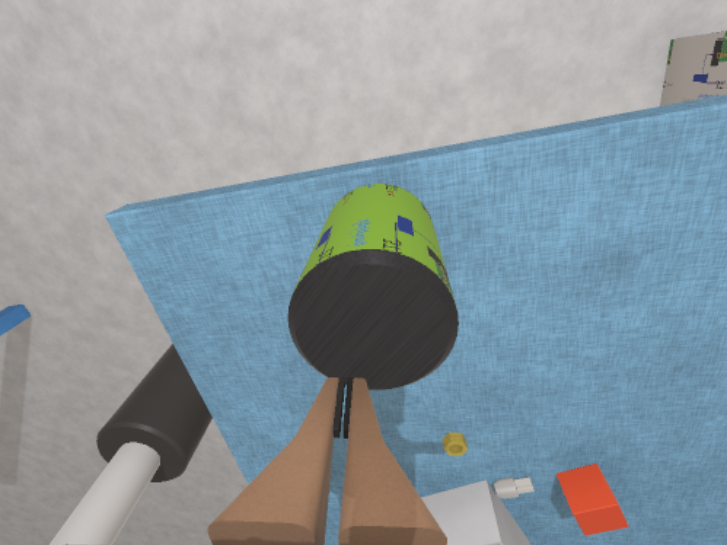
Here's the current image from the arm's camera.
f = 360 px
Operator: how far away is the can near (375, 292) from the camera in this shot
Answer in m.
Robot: 0.144 m
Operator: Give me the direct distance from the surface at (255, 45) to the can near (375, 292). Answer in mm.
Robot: 870 mm
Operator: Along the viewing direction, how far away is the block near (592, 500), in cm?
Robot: 32.2 cm
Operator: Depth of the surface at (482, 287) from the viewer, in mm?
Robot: 265 mm
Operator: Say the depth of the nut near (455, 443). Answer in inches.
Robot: 13.0 in
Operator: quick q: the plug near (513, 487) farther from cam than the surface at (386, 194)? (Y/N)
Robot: Y
